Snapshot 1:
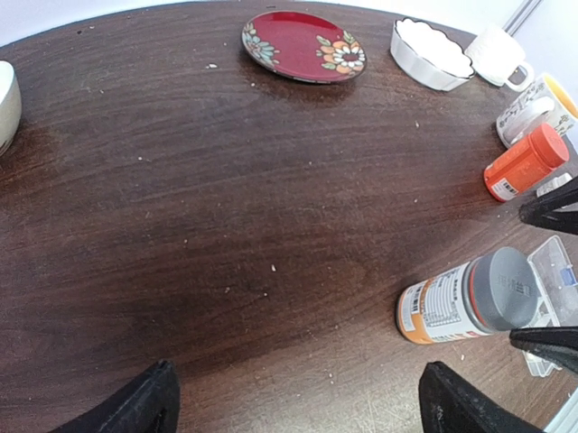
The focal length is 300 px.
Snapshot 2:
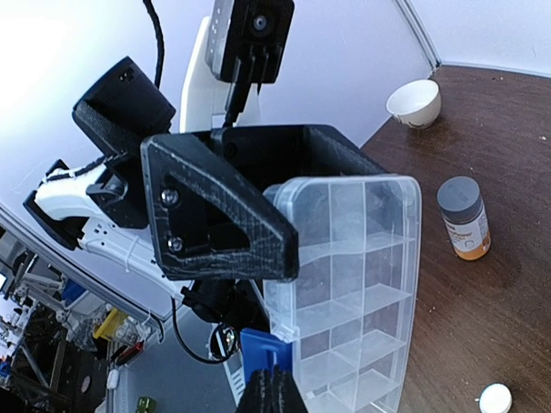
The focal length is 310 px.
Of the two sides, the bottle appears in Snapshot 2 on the right.
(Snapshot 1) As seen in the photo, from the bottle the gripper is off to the left.
